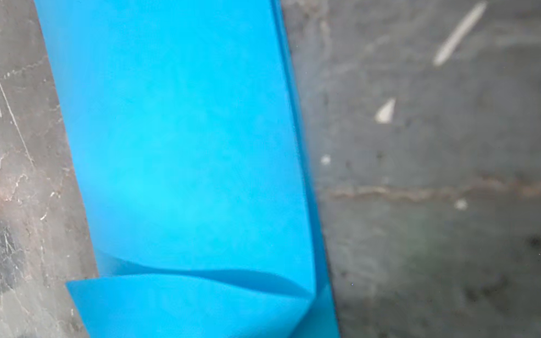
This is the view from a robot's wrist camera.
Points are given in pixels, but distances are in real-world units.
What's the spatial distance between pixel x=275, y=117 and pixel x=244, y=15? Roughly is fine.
20 mm
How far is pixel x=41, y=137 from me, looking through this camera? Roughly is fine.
160 mm
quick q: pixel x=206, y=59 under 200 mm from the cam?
yes
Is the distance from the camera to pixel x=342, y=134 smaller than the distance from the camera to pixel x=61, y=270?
yes
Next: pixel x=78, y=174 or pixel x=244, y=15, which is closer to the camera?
pixel x=244, y=15
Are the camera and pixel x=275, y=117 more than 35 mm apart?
yes
